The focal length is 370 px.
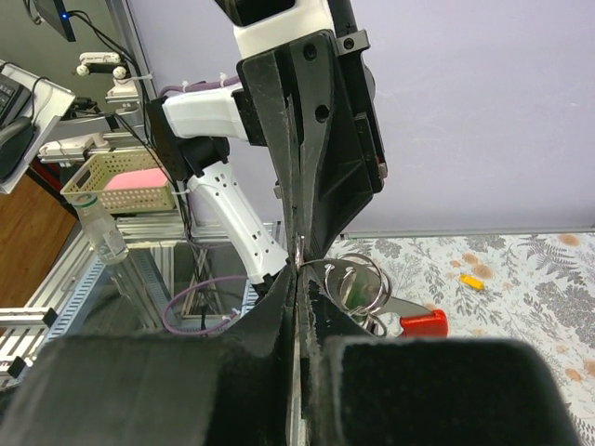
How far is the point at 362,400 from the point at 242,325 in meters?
0.059

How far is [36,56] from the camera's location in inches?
75.92

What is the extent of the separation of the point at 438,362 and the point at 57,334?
83.7 cm

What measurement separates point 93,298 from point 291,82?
0.742 metres

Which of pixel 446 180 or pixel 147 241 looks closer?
pixel 446 180

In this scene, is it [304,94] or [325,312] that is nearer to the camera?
[325,312]

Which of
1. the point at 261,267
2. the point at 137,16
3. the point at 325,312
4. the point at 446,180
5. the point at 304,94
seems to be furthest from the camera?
the point at 446,180

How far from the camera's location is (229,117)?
0.396 metres

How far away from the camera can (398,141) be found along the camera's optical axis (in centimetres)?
76.7

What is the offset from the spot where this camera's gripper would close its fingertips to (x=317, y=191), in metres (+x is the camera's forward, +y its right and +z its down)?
(0.039, 0.009, -0.037)

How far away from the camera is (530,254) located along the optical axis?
77.8cm

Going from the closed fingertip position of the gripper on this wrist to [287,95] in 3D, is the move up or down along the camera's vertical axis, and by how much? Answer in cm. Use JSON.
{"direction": "up", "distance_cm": 9.1}

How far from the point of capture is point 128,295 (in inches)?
29.95

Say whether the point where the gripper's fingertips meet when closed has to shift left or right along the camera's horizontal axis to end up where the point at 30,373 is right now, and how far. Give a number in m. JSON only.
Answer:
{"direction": "left", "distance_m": 0.024}

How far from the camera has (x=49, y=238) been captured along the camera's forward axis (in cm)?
213.2

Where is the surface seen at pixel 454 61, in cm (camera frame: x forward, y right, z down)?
(66.2, 28.1, -30.4)

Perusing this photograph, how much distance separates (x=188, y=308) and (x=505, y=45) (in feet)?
2.528

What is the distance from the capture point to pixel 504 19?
61.5 centimetres

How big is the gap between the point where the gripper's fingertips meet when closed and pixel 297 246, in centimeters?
2.7

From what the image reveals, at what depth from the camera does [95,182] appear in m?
1.062

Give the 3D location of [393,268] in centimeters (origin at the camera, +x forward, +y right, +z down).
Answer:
(77.2, 19.7, 8.7)

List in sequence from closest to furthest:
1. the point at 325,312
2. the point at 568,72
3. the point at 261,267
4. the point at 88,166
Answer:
the point at 325,312
the point at 261,267
the point at 568,72
the point at 88,166

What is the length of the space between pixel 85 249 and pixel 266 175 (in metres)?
0.484

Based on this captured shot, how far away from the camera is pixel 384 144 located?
77.1 centimetres

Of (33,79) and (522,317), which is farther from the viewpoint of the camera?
(522,317)

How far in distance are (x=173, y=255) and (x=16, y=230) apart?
1.617 metres

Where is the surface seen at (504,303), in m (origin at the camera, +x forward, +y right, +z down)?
(0.686, 0.387, 0.145)
